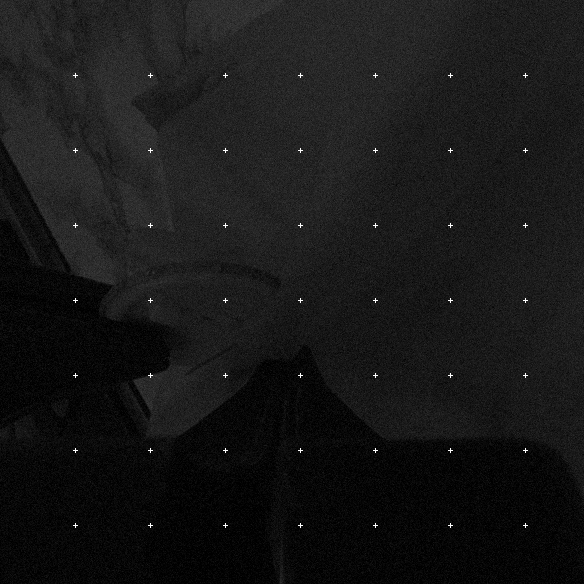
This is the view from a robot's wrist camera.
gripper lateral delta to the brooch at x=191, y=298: Left: 1.8 centimeters
